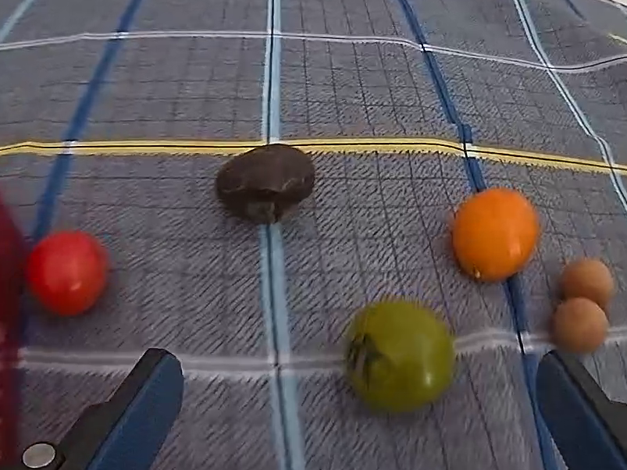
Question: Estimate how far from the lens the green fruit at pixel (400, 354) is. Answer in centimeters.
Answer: 14.2

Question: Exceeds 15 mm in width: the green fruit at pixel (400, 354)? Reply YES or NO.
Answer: YES

